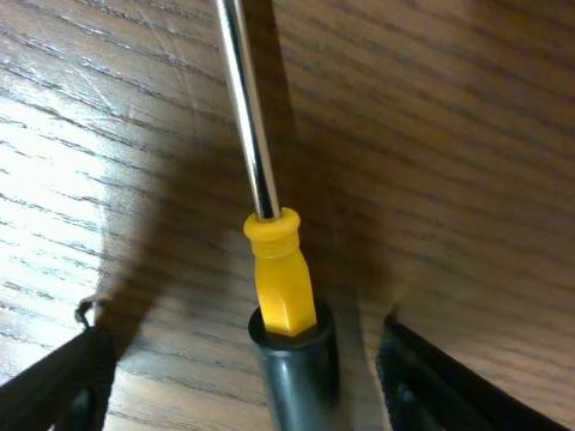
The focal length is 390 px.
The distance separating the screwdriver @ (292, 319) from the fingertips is 2.6 cm.
